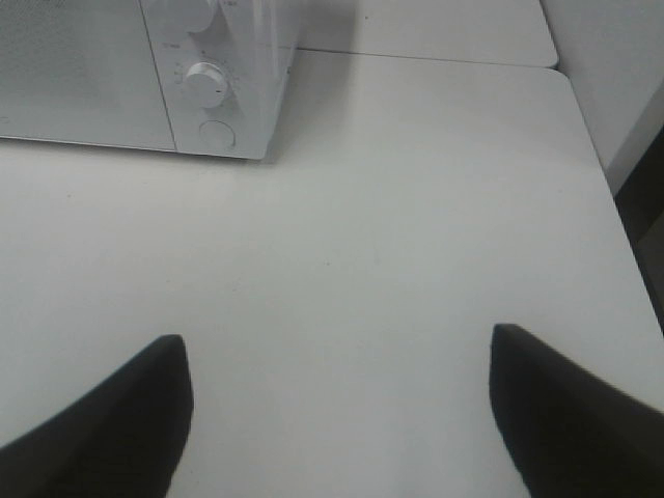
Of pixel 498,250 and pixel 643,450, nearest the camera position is pixel 643,450.
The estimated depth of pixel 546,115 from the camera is 61.8 centimetres.
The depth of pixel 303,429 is 36.8 centimetres.
